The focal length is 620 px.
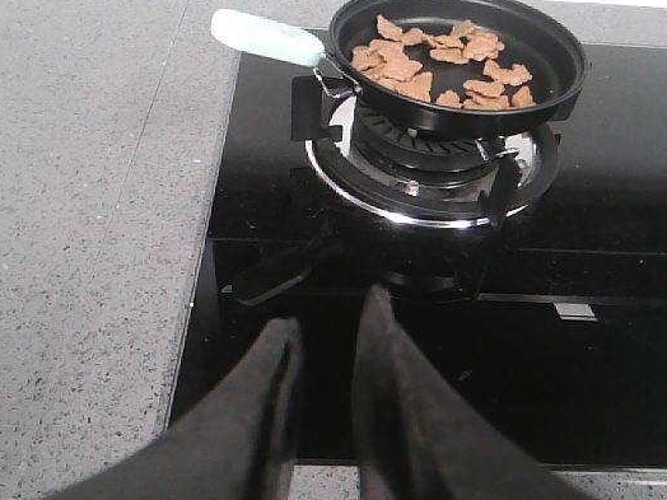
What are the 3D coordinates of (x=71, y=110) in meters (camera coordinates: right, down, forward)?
(-0.195, -0.105, 0.467)

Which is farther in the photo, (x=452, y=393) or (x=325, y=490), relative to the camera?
(x=325, y=490)

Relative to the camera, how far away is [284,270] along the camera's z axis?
1.206 feet

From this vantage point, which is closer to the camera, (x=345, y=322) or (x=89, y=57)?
(x=345, y=322)

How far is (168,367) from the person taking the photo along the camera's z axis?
322 millimetres

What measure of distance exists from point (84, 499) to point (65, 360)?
28.5 centimetres

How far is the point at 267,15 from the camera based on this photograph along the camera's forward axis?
0.589m

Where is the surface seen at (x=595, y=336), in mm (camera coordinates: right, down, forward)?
(145, 48, 348)

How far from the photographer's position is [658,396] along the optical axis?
325 millimetres

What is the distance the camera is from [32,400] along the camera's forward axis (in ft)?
1.006

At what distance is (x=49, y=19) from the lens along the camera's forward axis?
1.829 ft

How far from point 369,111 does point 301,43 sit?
9.7cm

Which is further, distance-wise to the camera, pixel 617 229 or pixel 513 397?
pixel 617 229

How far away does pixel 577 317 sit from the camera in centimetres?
35.6

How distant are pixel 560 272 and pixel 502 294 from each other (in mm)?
44

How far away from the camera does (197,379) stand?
0.316 metres

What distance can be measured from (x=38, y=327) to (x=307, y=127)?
20.2 cm

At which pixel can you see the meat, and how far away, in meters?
[443,57], 0.418 meters

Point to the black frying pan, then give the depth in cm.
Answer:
(568,64), 39.7 cm

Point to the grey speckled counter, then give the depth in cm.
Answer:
(49, 262), 36.5 cm
